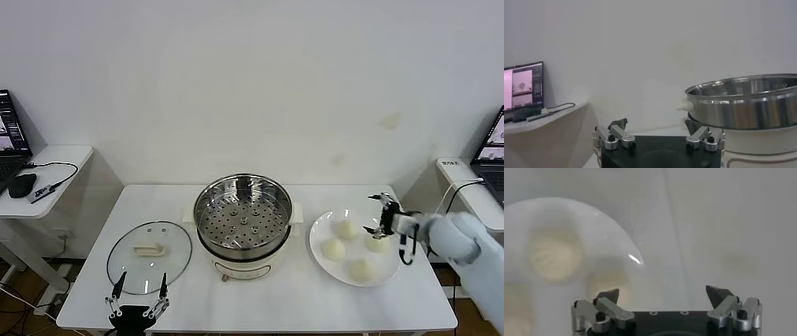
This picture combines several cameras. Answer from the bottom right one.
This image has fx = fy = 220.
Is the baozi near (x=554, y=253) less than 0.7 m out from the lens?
yes
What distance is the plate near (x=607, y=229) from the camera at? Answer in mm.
around 407 mm
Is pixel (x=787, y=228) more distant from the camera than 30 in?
no
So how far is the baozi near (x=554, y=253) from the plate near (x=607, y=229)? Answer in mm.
around 107 mm
